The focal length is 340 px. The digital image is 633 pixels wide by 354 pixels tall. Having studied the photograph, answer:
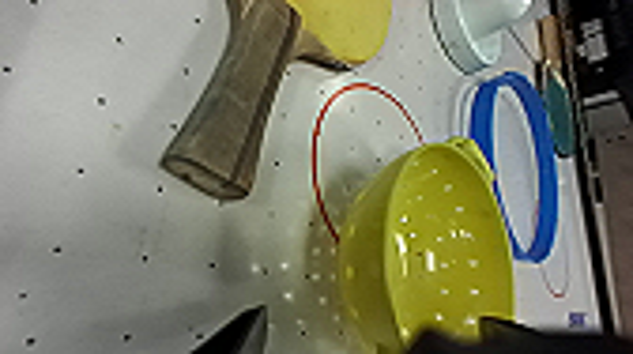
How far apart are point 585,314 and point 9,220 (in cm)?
63.1

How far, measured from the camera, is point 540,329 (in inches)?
3.63

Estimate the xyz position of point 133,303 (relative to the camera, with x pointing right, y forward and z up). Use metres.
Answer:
(-0.063, 0.117, -0.043)

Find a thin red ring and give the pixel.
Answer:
(363,152)

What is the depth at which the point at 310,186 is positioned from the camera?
181mm

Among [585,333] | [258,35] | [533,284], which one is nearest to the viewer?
[585,333]

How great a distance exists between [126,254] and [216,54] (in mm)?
93

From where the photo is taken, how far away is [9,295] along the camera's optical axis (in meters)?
0.097

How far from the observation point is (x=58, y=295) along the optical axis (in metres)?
0.104

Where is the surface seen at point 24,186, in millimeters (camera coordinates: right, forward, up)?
(-88, 104, -3)

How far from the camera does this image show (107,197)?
0.385ft

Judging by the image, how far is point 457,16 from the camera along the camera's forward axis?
0.302 meters

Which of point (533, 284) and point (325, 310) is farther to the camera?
point (533, 284)

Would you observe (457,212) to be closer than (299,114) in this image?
No

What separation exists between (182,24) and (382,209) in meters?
0.115

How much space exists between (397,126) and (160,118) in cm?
16.5

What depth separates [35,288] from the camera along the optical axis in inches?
3.98

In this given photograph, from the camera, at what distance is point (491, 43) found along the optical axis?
0.347 meters
